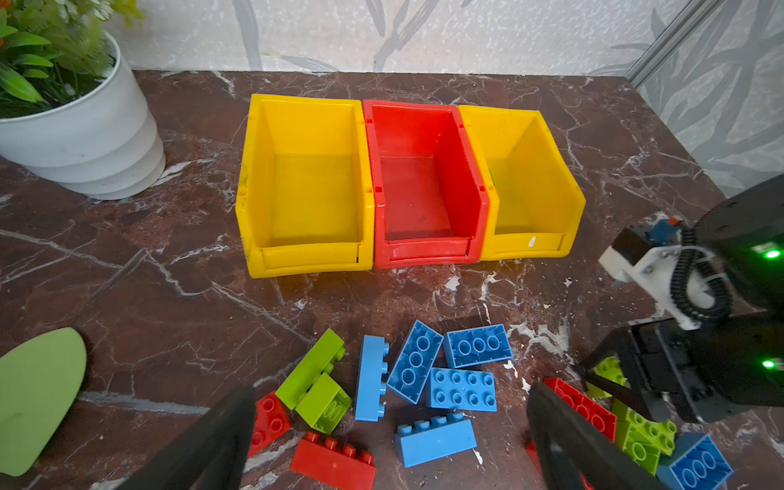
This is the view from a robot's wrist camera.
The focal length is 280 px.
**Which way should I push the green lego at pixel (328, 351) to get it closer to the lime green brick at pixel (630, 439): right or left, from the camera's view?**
Right

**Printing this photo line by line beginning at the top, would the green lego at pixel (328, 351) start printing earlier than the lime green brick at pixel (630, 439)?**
Yes

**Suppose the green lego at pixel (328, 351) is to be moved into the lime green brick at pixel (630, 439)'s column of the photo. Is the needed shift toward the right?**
Yes

